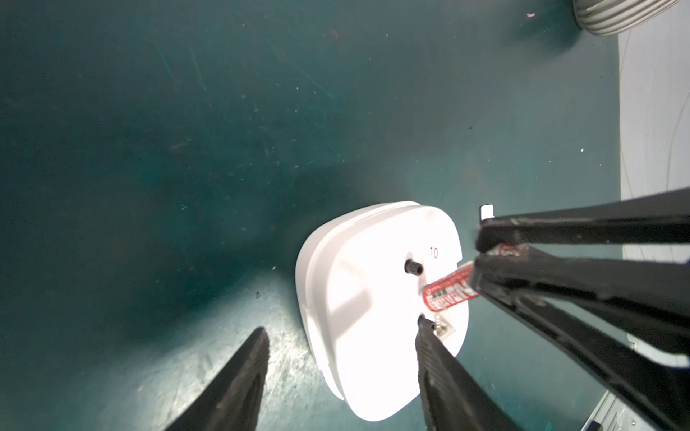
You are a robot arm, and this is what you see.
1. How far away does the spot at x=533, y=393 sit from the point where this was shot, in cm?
26.6 centimetres
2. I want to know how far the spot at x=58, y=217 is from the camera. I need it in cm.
8.2 centimetres
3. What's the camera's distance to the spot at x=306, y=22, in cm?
12.7 centimetres
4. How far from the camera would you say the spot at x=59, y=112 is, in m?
0.081 metres
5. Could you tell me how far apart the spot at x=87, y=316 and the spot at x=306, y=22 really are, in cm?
15.4 centimetres
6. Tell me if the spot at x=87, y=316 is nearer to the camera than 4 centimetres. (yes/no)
No
